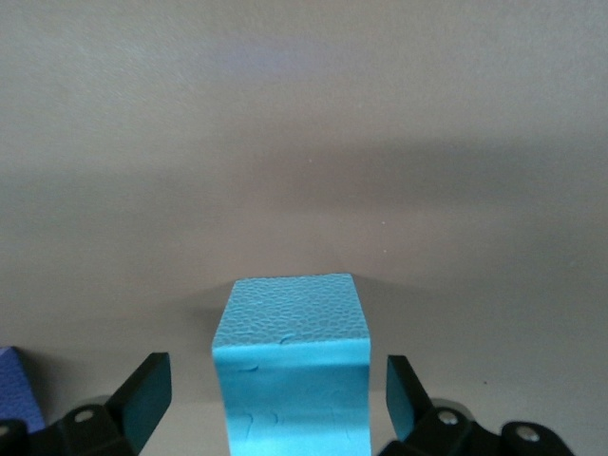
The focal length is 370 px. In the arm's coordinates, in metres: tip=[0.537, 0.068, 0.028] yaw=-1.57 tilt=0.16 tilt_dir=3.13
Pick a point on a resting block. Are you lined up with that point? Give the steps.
Resting block: at (292, 347)
Spot straight below the gripper: (282, 363)
Gap right in the image ≈ 0.005 m
Gap up in the image ≈ 0.023 m
Image right, in the arm's axes = (cos(yaw), sin(yaw)) = (cos(-1.57), sin(-1.57)) = (0.001, -1.000)
Image up, in the arm's axes = (-sin(yaw), cos(yaw)) = (1.000, 0.001)
Move = gap right × image right + gap up × image up = 0.005 × (0.001, -1.000) + 0.023 × (1.000, 0.001) = (0.023, -0.005) m
Target = tip + move = (0.537, 0.068) + (0.023, -0.005) = (0.560, 0.063) m
Distance to move = √(0.023² + (-0.005)²) = 0.024 m
Lined up (within 0.02 m)? 0.024 ≥ 0.02, so no
